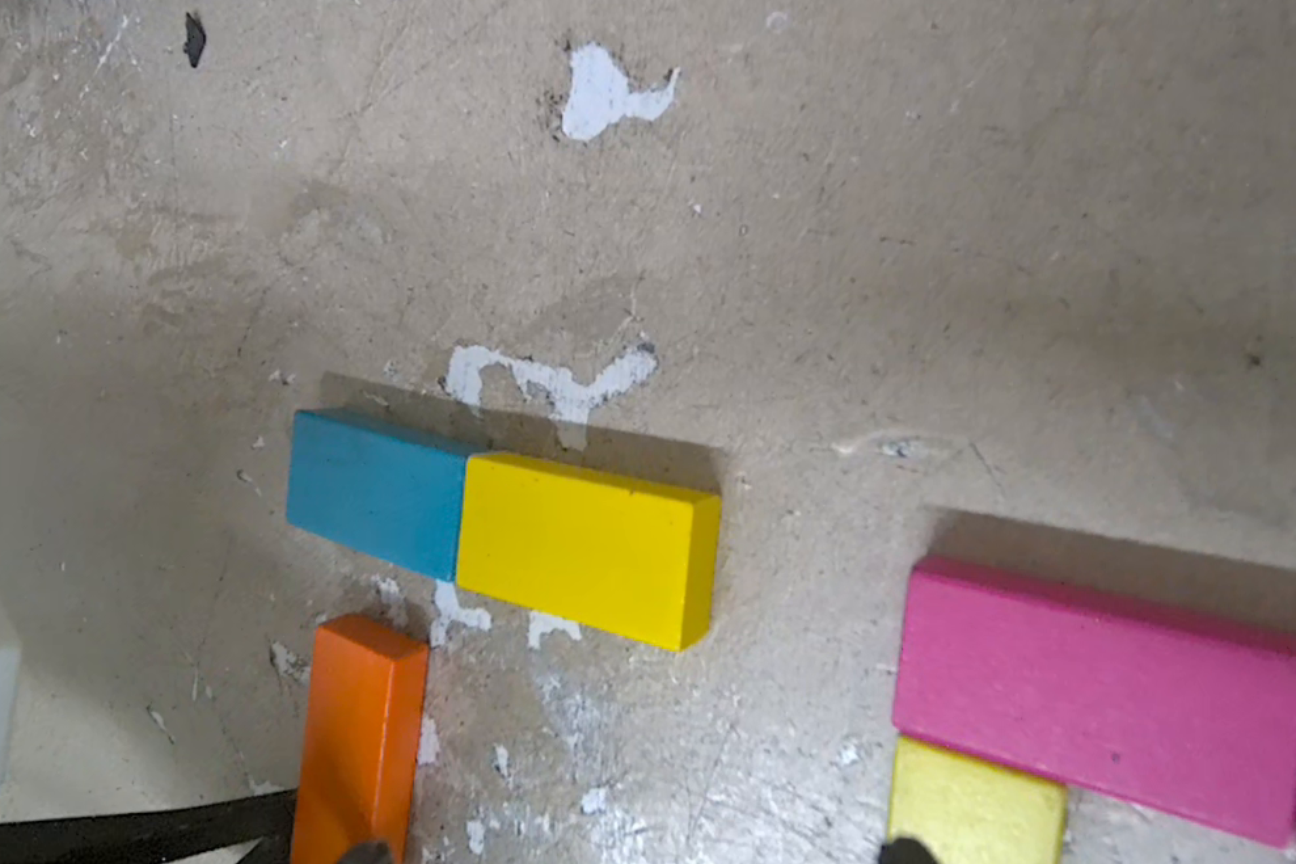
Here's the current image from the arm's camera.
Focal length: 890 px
I'd like to know the width of the yellow block near (591, 547). -> ~3.2cm.
How wide is the grey-blue block near (372, 476), so I know how far to open the claw? -> ~3.2cm.
The grey-blue block near (372, 476) is how far from the camera? -> ~22.5cm.
the depth at the yellow block near (591, 547)? -> ~19.4cm.
